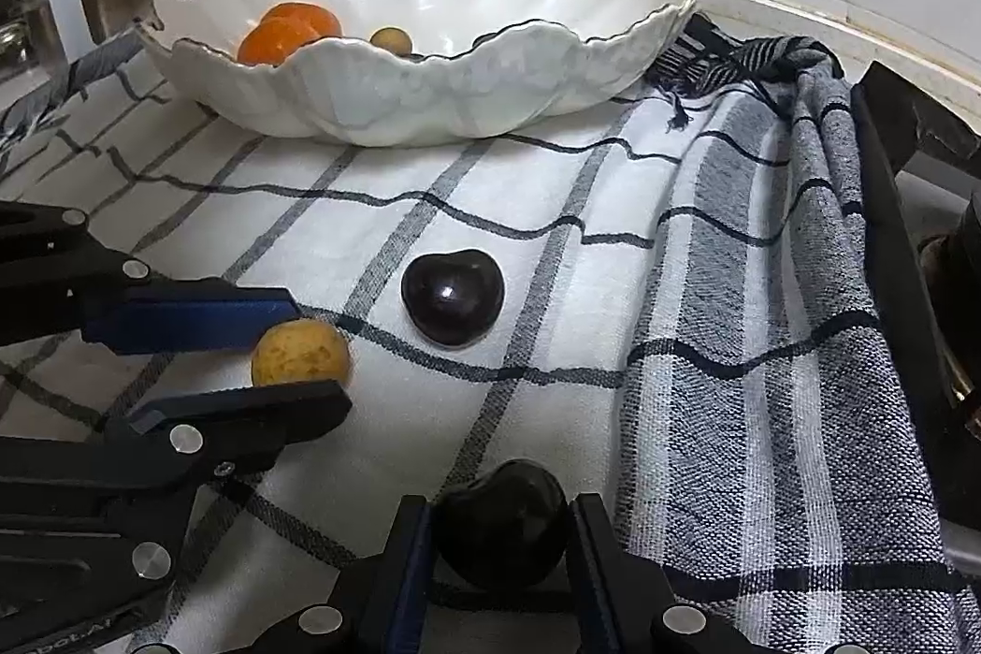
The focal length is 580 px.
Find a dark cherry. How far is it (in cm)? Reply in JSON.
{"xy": [452, 292], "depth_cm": 15.4}
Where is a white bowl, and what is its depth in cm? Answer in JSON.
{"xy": [582, 1], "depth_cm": 30.6}
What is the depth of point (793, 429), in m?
0.12
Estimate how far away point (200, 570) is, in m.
0.12
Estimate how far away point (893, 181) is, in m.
0.15
